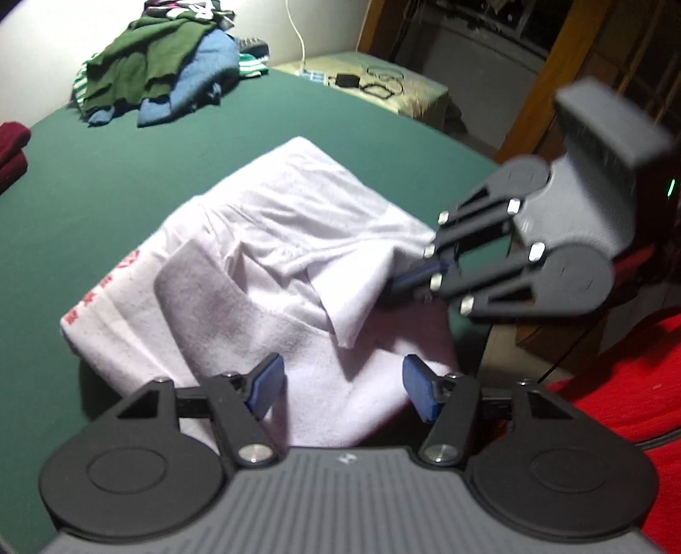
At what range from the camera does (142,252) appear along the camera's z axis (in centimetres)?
16.6

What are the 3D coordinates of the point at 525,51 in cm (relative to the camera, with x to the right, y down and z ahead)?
(134.1, -179.5, 168.0)

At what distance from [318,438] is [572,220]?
0.183m

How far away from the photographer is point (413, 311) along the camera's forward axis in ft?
0.701

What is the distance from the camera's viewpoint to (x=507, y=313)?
0.144 meters

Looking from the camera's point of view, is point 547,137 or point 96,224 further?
point 547,137

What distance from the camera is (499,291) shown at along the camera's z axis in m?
0.152

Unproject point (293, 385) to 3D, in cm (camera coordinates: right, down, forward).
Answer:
(-3.1, 5.4, 16.5)

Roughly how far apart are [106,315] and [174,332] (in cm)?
4.6

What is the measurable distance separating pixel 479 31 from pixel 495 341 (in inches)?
88.99

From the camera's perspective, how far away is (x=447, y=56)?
1982 millimetres

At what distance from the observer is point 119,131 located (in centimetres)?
32.0

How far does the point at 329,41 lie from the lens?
1.018 m

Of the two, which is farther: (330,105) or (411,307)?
(330,105)

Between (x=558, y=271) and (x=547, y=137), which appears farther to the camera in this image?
(x=547, y=137)

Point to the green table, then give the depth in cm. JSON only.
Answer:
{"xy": [128, 179], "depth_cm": 27.2}

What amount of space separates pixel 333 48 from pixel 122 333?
1386 mm

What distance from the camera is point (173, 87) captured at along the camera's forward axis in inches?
13.68
